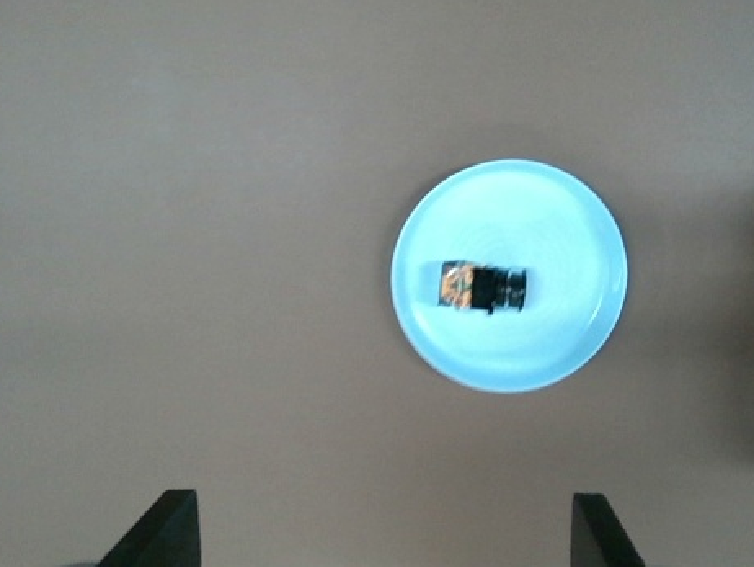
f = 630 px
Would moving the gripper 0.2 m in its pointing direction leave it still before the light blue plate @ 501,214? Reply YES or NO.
YES
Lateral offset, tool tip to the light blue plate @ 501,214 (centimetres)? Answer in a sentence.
The left/right gap between the gripper fingers and the light blue plate @ 501,214 measures 7.1 cm to the right.
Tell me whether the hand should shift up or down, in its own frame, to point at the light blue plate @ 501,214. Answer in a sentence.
For pointing at the light blue plate @ 501,214, the required vertical shift in the gripper's frame is up.
